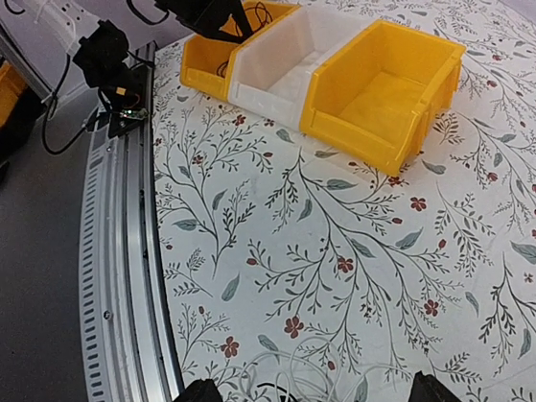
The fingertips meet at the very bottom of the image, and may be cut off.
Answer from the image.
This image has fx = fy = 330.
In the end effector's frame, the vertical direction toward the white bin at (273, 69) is up.
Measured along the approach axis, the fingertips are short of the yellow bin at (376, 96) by 356 mm.
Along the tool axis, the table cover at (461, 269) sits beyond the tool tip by 171 mm.
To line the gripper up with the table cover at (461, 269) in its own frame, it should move 140 mm right and 64 mm down.
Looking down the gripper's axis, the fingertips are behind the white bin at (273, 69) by 409 mm.
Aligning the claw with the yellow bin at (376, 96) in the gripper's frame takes 86 mm right and 74 mm up.
